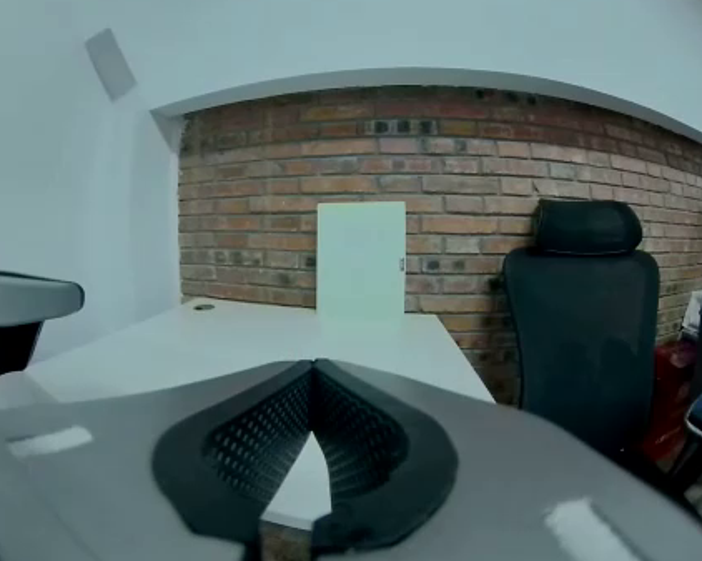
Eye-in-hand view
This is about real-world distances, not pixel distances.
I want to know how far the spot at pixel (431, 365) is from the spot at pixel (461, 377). 62 mm.
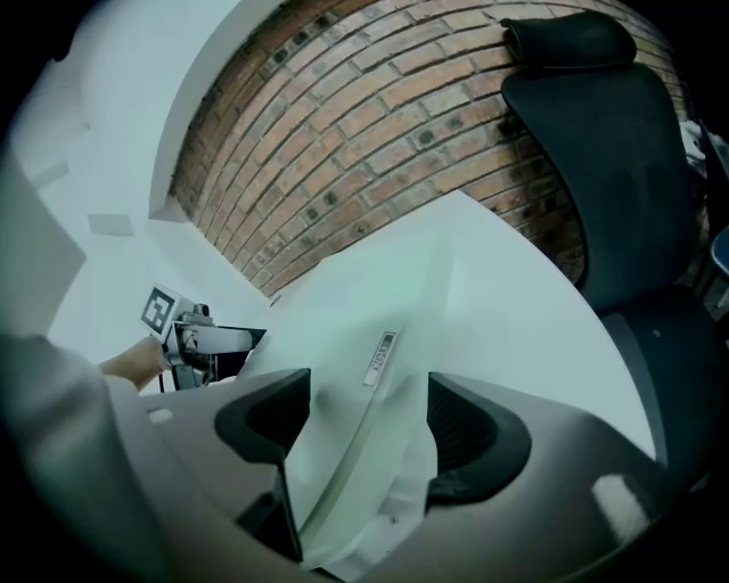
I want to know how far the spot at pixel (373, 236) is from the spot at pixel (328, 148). 257 mm.
